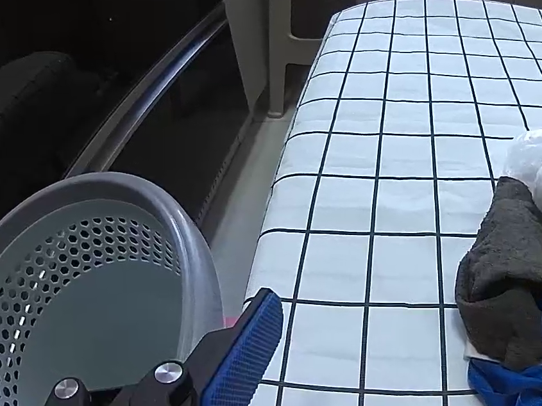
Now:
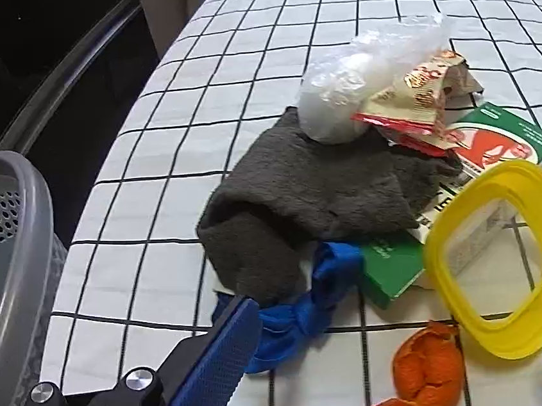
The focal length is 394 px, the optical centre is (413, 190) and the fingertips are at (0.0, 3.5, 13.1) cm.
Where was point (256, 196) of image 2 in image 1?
[537, 275]
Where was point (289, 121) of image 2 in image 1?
[513, 193]
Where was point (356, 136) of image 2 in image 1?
out of view
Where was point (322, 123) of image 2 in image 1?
out of view
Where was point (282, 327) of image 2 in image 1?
out of view
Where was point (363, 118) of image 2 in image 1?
out of view
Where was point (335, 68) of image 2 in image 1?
out of view
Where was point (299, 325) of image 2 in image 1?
out of view
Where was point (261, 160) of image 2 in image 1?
[520, 237]
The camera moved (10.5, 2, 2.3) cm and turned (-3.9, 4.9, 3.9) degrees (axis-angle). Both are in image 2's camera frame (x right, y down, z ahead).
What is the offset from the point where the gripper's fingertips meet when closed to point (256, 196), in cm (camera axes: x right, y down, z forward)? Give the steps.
Same point in image 1: (537, 275)
Lens distortion: small
Without the rotation = (537, 275) rotated by (3.9, -4.9, -3.9) degrees = (504, 239)
Parallax in x = 504 - 256 = 248 px
Pixels from centre = 504 - 413 = 91 px
Depth = (focal length * move right - pixels from centre * move ahead) / parallax = (394 * 10.5 - 91 * 2.3) / 248 = (4137 - 209.3) / 248 = 3927.7 / 248 = 15.8 cm
Right of the camera: about -6.7 cm
Down from the camera: about 0.3 cm
From the fingertips = (right, down, depth) - fingertips = (-6.7, 0.3, 15.8) - (0.0, 3.5, 13.1) = (-6.7, -3.2, 2.7) cm
Between the fingers? no
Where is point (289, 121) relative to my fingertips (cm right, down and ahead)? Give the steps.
Same point in image 1: (513, 193)
Lens distortion: small
Without the rotation = (513, 193) rotated by (3.9, -4.9, -3.9) degrees = (477, 161)
Parallax in x = 477 - 289 = 188 px
Pixels from centre = 477 - 413 = 64 px
Depth = (focal length * move right - pixels from centre * move ahead) / parallax = (394 * 10.5 - 64 * 2.3) / 188 = (4137 - 147.2) / 188 = 3989.8 / 188 = 21.2 cm
Right of the camera: about -7.0 cm
Down from the camera: about -3.9 cm
From the fingertips = (right, down, depth) - fingertips = (-7.0, -3.9, 21.2) - (0.0, 3.5, 13.1) = (-7.0, -7.4, 8.1) cm
Between the fingers? no
